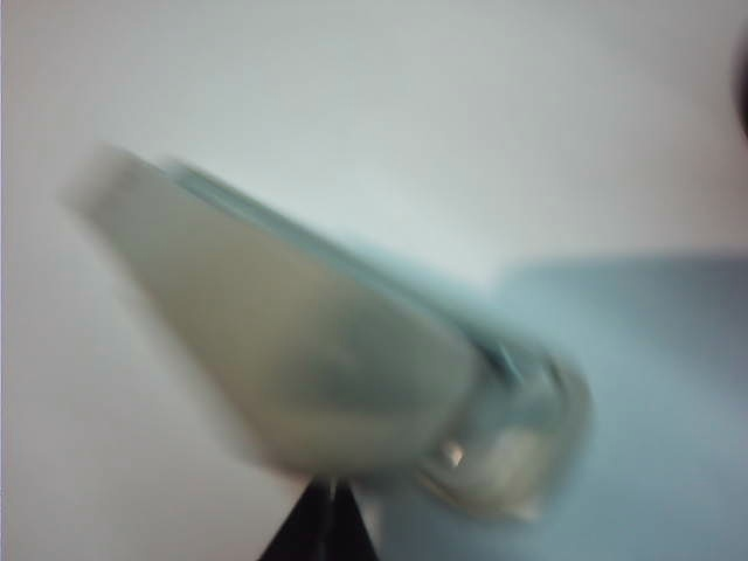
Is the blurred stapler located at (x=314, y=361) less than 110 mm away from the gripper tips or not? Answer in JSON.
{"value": true}

